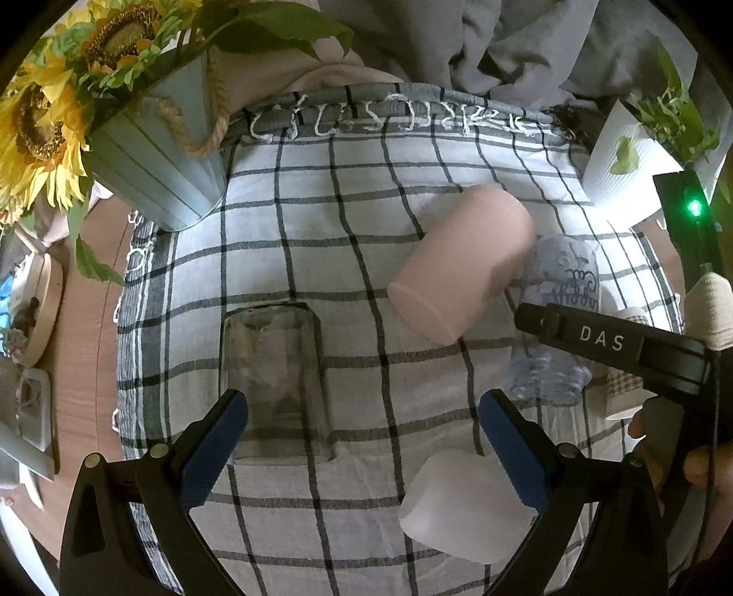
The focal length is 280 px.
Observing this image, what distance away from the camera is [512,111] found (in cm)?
28.2

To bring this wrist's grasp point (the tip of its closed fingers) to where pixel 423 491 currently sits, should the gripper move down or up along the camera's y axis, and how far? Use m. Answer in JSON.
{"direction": "down", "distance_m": 0.061}

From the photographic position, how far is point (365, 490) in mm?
166

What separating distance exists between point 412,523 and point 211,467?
0.108m

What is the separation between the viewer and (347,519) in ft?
0.516

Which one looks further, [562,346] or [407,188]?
[407,188]

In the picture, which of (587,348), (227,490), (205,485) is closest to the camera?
(205,485)

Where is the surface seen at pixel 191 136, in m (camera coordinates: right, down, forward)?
(-0.136, -0.139, 0.162)

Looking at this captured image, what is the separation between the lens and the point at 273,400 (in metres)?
0.187

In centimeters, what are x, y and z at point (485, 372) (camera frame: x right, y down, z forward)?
(9.3, 4.7, 19.6)

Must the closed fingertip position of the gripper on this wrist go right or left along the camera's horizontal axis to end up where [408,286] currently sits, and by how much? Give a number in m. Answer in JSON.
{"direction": "right", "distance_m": 0.028}

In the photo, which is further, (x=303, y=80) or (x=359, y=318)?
(x=303, y=80)

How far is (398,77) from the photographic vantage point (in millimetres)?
282

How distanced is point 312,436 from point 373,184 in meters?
0.234

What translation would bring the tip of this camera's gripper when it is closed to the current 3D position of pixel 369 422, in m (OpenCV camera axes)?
(0.005, 0.042, 0.053)

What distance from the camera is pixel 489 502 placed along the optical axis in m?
0.111

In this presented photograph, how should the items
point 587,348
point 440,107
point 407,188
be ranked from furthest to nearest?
point 440,107 > point 407,188 > point 587,348

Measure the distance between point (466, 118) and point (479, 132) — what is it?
1.01 inches

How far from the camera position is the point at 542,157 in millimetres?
298

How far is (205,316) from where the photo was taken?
209 mm

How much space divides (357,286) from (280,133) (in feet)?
0.758

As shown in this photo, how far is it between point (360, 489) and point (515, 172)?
1.213 ft

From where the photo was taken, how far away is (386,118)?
11.41 inches

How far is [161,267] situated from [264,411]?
17.9 cm

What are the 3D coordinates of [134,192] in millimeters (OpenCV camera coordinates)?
(-195, -101, 164)

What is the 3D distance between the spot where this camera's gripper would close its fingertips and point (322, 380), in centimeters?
7.0

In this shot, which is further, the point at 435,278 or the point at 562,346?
the point at 435,278
